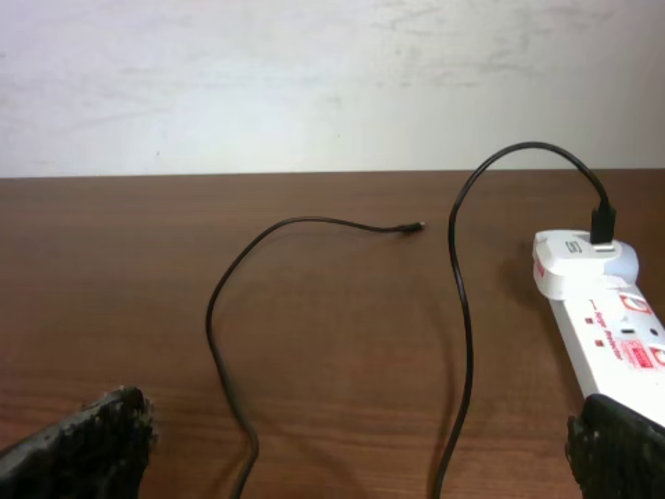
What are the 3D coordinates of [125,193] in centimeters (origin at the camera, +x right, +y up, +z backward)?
(-28.4, 7.7, -64.0)

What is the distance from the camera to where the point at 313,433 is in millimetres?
288

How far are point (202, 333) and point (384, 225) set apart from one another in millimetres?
226

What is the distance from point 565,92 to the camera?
533 millimetres

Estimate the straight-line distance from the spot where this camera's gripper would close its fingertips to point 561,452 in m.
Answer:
0.225

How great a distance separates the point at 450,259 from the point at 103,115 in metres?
0.522

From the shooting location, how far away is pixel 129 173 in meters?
0.690

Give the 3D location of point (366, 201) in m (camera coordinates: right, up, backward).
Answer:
(0.042, 0.058, -0.550)

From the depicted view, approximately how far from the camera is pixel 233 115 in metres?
0.616

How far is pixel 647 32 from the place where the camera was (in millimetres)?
485

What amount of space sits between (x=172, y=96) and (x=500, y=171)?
1.483 feet

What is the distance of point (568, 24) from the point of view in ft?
1.622

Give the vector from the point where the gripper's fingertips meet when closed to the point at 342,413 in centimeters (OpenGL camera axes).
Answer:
(0.0, -7.4, -20.4)

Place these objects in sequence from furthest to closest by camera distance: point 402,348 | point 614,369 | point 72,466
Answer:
point 402,348 → point 614,369 → point 72,466

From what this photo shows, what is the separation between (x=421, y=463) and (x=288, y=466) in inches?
3.12

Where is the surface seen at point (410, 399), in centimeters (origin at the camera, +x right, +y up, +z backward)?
(5.3, -10.2, -30.1)

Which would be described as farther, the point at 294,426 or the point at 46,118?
the point at 46,118

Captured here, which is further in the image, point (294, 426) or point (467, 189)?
point (467, 189)

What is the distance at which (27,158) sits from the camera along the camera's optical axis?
2.301 feet

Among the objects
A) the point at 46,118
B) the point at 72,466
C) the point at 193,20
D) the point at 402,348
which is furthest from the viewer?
the point at 46,118

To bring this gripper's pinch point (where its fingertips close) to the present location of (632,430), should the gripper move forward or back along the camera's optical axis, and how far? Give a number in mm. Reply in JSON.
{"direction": "back", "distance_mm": 22}

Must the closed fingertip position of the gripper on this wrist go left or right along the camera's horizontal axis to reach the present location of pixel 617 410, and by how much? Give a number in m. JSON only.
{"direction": "right", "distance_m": 0.046}

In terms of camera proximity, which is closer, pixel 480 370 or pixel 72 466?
pixel 72 466

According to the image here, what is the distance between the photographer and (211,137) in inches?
25.15

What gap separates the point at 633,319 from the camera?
30.3 cm

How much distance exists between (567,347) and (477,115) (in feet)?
1.151

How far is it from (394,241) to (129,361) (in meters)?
0.264
